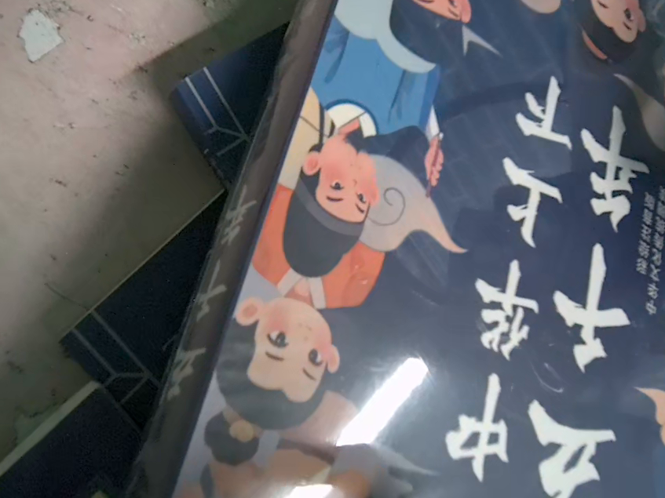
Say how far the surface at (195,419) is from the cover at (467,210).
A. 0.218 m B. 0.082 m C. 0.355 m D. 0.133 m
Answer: B
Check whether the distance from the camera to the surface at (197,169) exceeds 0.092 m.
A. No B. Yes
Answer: B
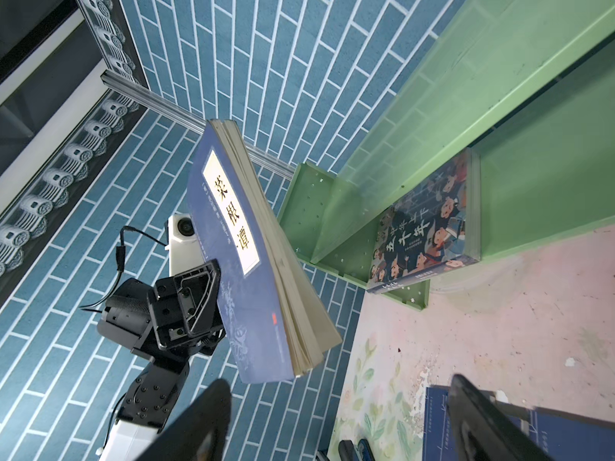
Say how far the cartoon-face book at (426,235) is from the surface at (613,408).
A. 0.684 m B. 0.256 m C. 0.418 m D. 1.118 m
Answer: B
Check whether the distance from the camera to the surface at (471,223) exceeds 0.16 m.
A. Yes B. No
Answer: A
